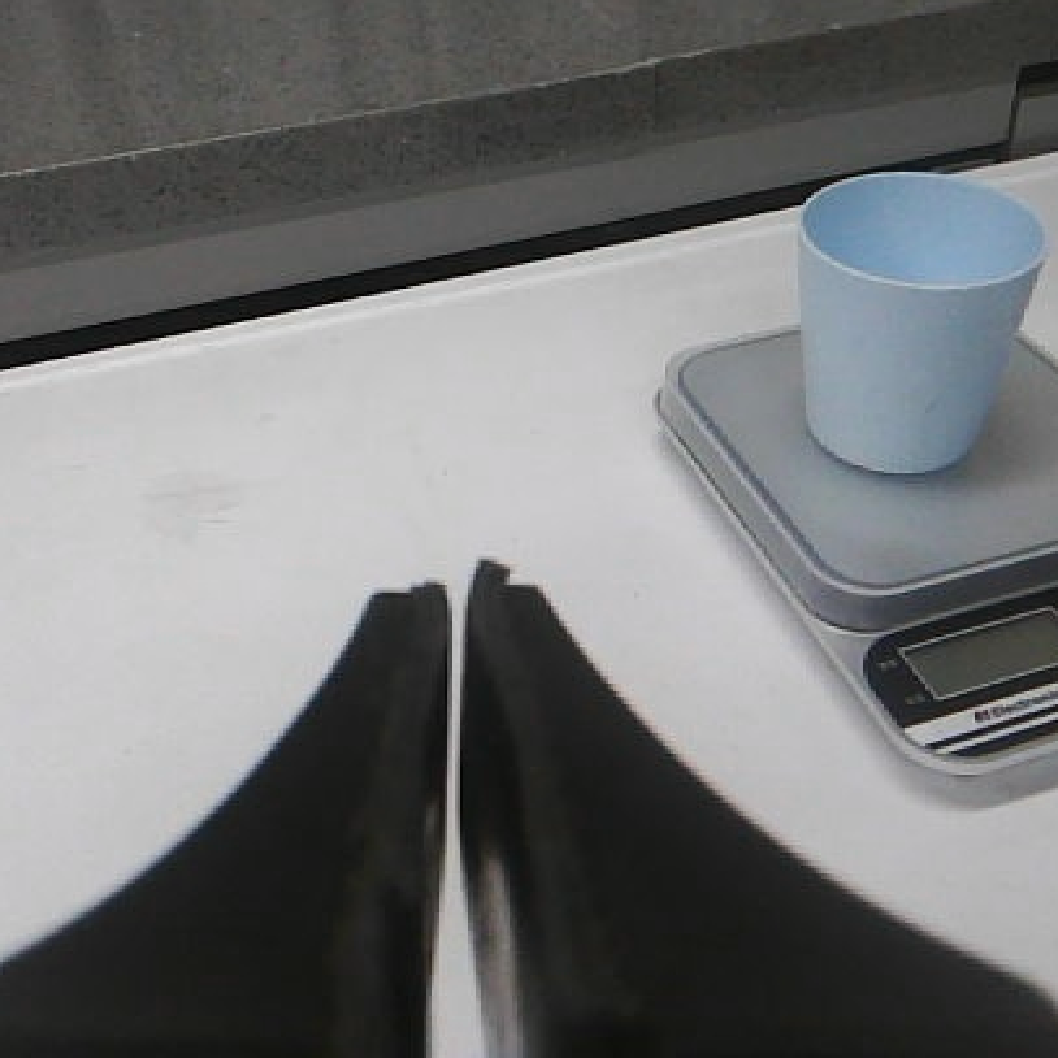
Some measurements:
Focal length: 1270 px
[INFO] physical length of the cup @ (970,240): 10 cm
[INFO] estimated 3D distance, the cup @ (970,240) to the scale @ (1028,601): 12 cm
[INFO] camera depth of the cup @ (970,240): 43 cm
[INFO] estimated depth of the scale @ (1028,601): 41 cm
